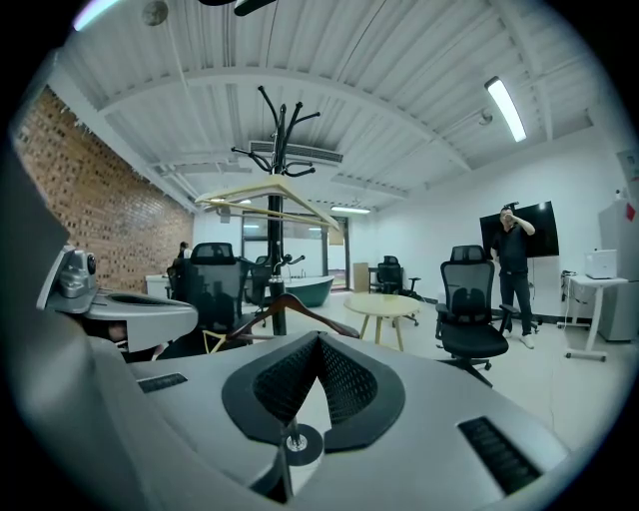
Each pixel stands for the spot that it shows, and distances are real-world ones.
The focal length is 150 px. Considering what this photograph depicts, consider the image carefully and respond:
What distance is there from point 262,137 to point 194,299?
11.156 ft

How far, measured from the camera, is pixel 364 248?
22.194 feet

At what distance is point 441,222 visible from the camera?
12.223 ft

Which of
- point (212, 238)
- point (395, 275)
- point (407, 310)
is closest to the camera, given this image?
point (407, 310)

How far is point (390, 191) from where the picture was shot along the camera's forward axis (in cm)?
476.7

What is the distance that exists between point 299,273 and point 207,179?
482.8 cm

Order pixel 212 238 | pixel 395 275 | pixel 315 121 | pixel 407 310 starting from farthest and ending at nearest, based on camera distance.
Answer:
pixel 212 238, pixel 395 275, pixel 315 121, pixel 407 310

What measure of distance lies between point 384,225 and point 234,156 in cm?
588.8

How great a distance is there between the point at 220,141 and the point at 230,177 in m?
1.393

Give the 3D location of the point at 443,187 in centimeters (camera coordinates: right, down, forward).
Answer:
(402.6, -222.5, 356.2)

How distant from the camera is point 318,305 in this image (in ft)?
15.006

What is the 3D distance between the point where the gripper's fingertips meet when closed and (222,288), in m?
1.296

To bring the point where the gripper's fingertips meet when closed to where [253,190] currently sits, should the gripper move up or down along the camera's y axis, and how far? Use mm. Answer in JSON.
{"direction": "up", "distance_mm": 290}

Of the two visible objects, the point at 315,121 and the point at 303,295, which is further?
the point at 303,295

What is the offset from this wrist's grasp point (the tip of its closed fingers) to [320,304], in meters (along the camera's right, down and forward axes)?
(0.241, 1.387, 4.517)

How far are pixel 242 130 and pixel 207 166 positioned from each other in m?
1.606

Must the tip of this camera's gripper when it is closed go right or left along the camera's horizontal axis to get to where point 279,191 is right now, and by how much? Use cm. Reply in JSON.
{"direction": "left", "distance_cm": 11.8}

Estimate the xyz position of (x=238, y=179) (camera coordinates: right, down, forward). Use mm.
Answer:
(-2277, -2420, 3997)

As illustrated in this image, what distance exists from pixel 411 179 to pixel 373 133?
8.061 feet

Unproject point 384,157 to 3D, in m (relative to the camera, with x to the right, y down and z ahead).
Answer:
(1.848, -2.641, 3.275)

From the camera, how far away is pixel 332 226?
575mm

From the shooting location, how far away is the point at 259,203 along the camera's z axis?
5772mm

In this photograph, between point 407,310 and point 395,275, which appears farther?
point 395,275

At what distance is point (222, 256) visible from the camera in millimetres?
1171

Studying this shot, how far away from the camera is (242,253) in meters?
5.720

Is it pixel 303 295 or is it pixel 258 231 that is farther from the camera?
pixel 258 231

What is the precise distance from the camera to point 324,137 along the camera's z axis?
2776mm
